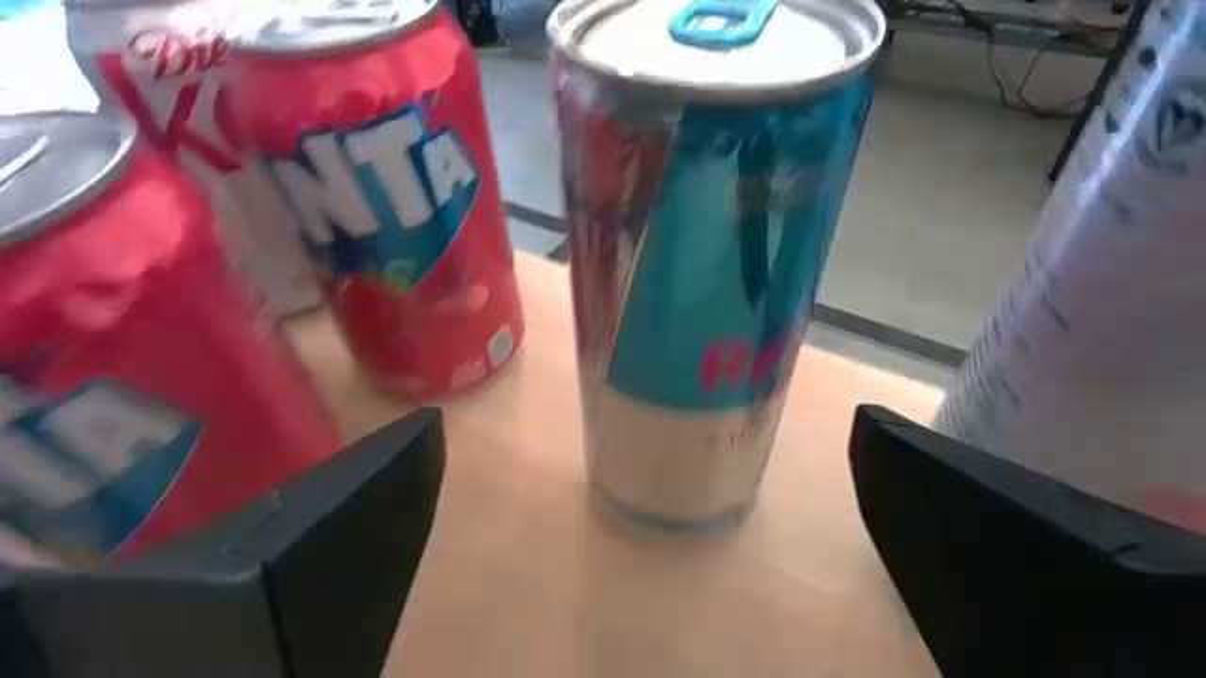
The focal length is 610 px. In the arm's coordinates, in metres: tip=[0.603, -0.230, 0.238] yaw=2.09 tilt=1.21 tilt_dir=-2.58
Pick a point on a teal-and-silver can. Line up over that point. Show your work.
Teal-and-silver can: at (707, 245)
Spot straight below the gripper: (668, 616)
Gap right in the image ≈ 0.012 m
Gap up in the image ≈ 0.016 m
Image right, in the arm's axes = (cos(yaw), sin(yaw)) = (cos(2.09), sin(2.09)) = (-0.496, 0.868)
Image up, in the arm's axes = (-sin(yaw), cos(yaw)) = (-0.868, -0.496)
Move = gap right × image right + gap up × image up = 0.012 × (-0.496, 0.868) + 0.016 × (-0.868, -0.496) = (-0.020, 0.002) m
Goal = tip + move = (0.603, -0.230) + (-0.020, 0.002) = (0.583, -0.228) m
Length of the move = √((-0.020)² + 0.002²) = 0.02010 m
Lined up to begin with (within 0.02 m)? 0.02010 ≥ 0.02, so no
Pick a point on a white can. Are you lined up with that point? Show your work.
White can: at (1091, 322)
Spot straight below the gripper: (668, 616)
Gap right in the image ≈ 0.066 m
Gap up in the image ≈ -0.001 m
Image right, in the arm's axes = (cos(yaw), sin(yaw)) = (cos(2.09), sin(2.09)) = (-0.496, 0.868)
Image up, in the arm's axes = (-sin(yaw), cos(yaw)) = (-0.868, -0.496)
Move = gap right × image right + gap up × image up = 0.066 × (-0.496, 0.868) + (-0.001) × (-0.868, -0.496) = (-0.032, 0.058) m
Goal = tip + move = (0.603, -0.230) + (-0.032, 0.058) = (0.571, -0.172) m
Length of the move = √((-0.032)² + 0.058²) = 0.066 m
Lined up (within 0.02 m)? 0.066 ≥ 0.02, so no
